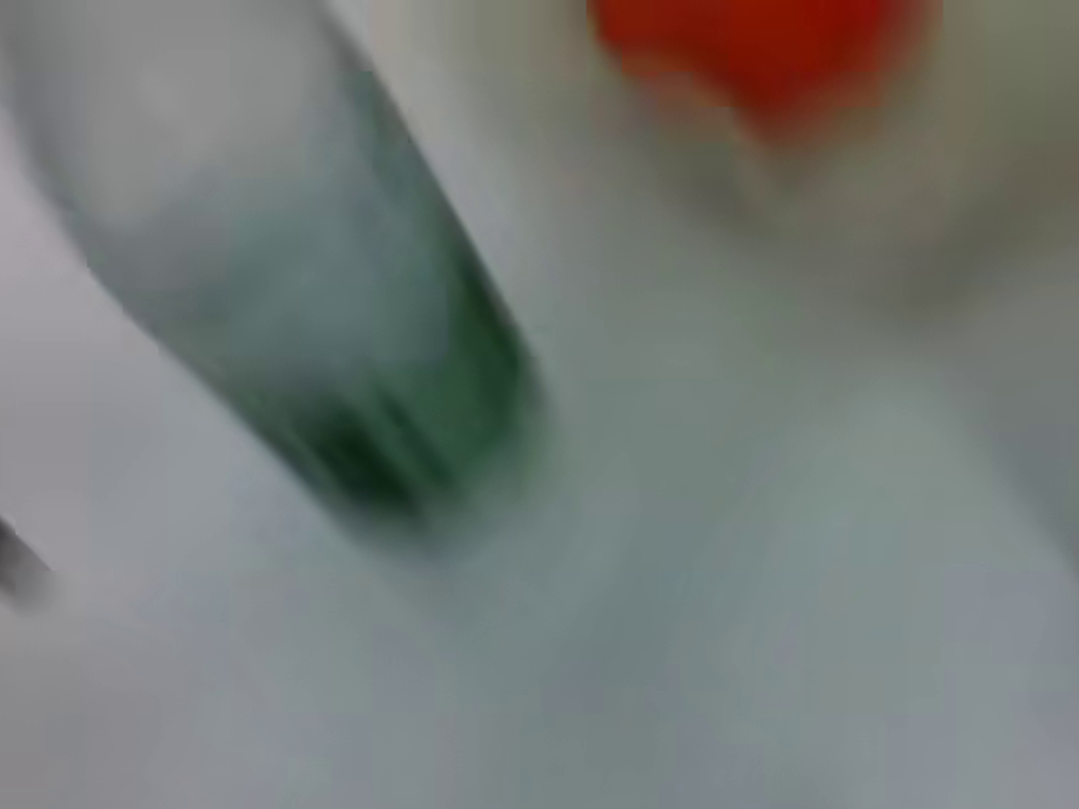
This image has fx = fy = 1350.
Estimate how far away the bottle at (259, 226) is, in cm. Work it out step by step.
Actual span ≈ 5.8 cm
Endpoints: (127, 309), (409, 134)
Apparent span = √((409 − 127)² + (309 − 134)²) = 332 px
Distance from the camera = focal length × actual span / apparent span = 1350 × 5.8 / 332 = 23.6 cm
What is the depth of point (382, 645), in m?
0.334
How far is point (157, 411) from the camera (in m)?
0.385
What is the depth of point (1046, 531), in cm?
30.5
